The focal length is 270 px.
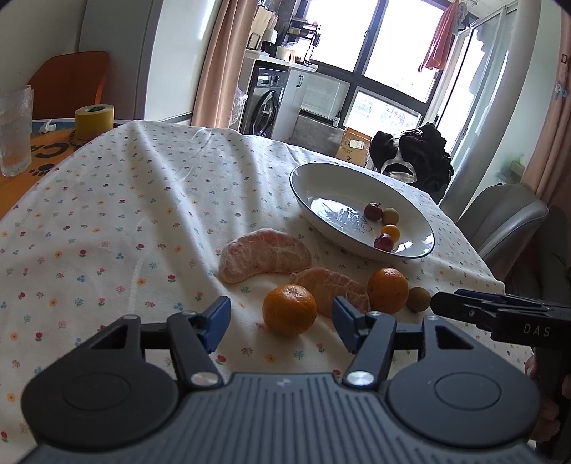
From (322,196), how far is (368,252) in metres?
0.14

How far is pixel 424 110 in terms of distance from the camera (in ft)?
7.36

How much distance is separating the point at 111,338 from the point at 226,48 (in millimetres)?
1273

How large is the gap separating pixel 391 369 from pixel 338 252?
0.14m

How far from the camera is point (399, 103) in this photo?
7.611ft

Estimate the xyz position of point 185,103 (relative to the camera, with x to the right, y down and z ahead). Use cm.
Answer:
(-43.1, -59.8, 101.5)

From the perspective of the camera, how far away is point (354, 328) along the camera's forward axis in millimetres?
101

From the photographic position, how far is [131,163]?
0.32 metres

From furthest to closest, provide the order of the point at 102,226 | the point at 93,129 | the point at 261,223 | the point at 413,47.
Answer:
the point at 413,47, the point at 93,129, the point at 261,223, the point at 102,226

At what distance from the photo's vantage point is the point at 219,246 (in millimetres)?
249

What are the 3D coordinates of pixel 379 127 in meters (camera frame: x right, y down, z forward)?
(1.072, -1.207, 2.590)

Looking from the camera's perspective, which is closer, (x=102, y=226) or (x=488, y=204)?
(x=102, y=226)

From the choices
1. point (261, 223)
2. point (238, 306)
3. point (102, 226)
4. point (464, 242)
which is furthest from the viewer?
point (464, 242)

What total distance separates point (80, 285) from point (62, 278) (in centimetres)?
2.0

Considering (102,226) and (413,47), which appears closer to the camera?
(102,226)

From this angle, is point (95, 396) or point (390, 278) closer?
point (95, 396)

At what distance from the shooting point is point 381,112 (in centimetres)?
250.6

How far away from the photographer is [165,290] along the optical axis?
0.19 m

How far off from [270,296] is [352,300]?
7.6cm

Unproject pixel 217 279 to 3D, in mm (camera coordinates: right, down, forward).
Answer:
(-51, 34, 207)

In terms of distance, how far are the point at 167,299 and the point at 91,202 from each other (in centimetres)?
15.9

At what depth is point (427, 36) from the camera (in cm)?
176.6

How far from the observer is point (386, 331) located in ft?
0.27
